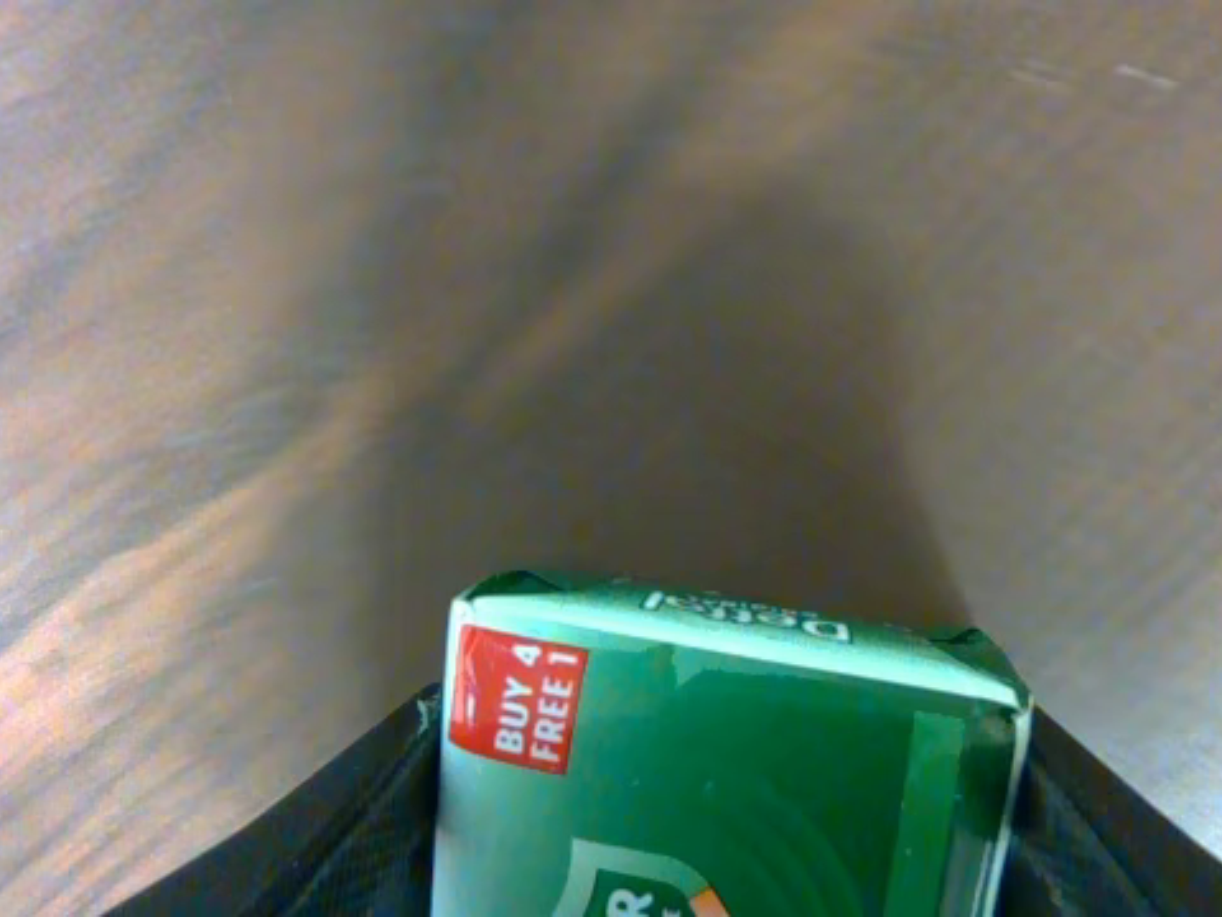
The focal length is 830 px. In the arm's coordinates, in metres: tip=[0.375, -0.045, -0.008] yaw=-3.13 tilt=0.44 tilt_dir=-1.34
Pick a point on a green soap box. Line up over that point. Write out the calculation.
Green soap box: at (734, 762)
Spot straight below the gripper: (711, 758)
Gap right in the image ~ 0.005 m
Gap up in the image ~ 0.007 m
Image right, in the arm's axes = (cos(yaw), sin(yaw)) = (cos(-3.13), sin(-3.13)) = (-1.000, -0.012)
Image up, in the arm's axes = (-sin(yaw), cos(yaw)) = (0.012, -1.000)
Move = gap right * image right + gap up * image up = 0.005 * (-1.000, -0.012) + 0.007 * (0.012, -1.000) = (-0.005, -0.007) m
Target = tip + move = (0.375, -0.045) + (-0.005, -0.007) = (0.370, -0.052) m
Distance to move = sqrt((-0.005)**2 + (-0.007)**2) = 0.009 m
Lined up before the move (within 0.02 m)? 0.009 < 0.02, so yes
